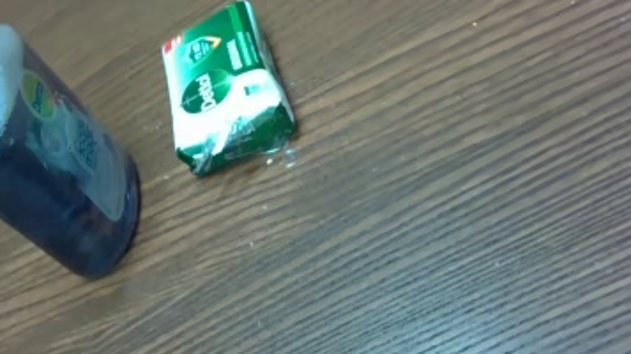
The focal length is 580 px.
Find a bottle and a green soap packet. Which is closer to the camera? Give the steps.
Bottle: pixel (13, 144), depth ≈ 22.1 cm
Green soap packet: pixel (232, 115), depth ≈ 26.5 cm
Comparison: 22.1 < 26.5
Answer: bottle
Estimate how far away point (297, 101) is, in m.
0.289
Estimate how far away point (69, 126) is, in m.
0.251
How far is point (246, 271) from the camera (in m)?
0.248
